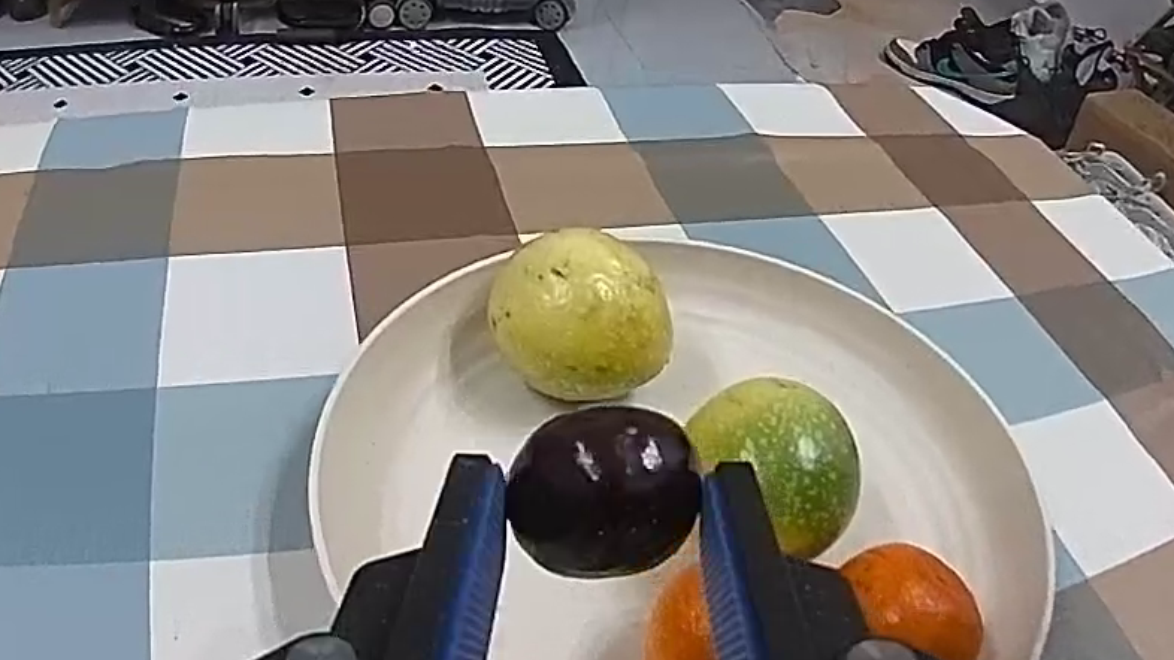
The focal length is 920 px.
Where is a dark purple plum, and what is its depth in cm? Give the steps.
Pixel: (605, 493)
Edge pixels: (604, 403), (604, 578)
Apparent size = 578 − 403 = 175 px
Physical size ≈ 2.7 cm
Distance = focal length × physical size ÷ apparent size = 920 × 2.7 ÷ 175 = 14.2 cm
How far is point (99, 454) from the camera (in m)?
0.266
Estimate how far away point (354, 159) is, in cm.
42.6
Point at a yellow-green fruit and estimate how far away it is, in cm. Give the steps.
Pixel: (578, 314)
Edge pixels: (509, 367), (652, 269)
Apparent size = √((652 − 509)² + (367 − 269)²) = 173 px
Physical size ≈ 5.5 cm
Distance = focal length × physical size ÷ apparent size = 920 × 5.5 ÷ 173 = 29.2 cm
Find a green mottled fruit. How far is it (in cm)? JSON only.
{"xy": [784, 459], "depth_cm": 23.8}
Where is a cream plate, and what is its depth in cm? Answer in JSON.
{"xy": [404, 448], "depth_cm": 28.2}
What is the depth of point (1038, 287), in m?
0.423
